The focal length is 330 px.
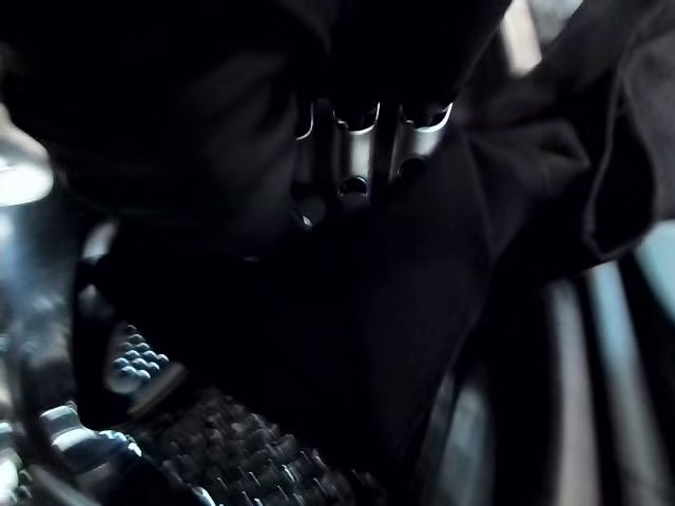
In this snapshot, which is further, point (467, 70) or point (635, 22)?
point (635, 22)

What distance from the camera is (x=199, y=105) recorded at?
6.9 centimetres

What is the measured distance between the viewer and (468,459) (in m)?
0.174

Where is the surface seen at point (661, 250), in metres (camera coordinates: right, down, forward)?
(0.173, -0.009, 0.167)

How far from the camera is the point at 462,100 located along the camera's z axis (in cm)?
7.8

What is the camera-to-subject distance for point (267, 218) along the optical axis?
0.061 metres

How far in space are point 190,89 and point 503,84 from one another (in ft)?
0.234

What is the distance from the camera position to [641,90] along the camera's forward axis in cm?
8.8

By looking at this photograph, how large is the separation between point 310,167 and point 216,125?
0.131 ft

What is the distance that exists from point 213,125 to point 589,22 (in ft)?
0.309

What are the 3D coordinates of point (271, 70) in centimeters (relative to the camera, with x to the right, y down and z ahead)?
(-1.1, -4.2, 7.1)

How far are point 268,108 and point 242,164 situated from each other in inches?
0.61

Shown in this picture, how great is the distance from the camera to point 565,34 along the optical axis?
3.17 inches

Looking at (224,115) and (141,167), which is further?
(224,115)

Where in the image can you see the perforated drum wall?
[232, 449]

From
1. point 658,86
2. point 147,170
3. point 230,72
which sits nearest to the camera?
point 147,170

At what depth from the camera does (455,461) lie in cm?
16.4

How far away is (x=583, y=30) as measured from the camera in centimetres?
8.0
